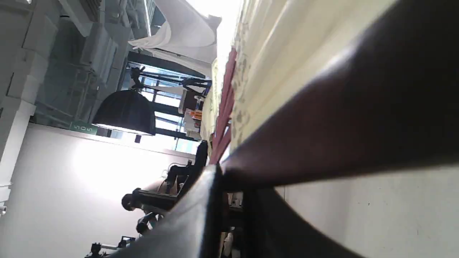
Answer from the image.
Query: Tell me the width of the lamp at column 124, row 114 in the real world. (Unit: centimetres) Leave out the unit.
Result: 60.2
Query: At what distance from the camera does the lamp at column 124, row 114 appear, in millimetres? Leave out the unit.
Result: 3620
